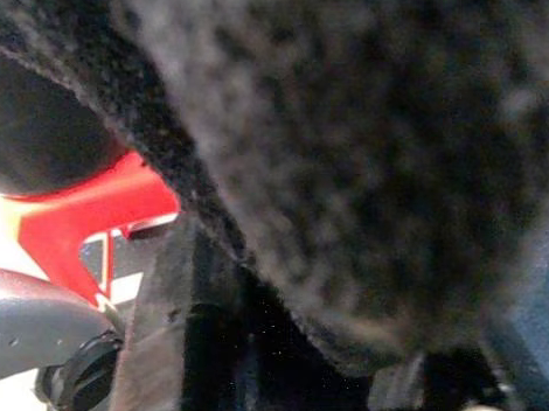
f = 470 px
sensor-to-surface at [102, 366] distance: 446 millimetres
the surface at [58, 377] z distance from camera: 419 millimetres
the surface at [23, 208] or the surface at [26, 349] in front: The surface at [26, 349]
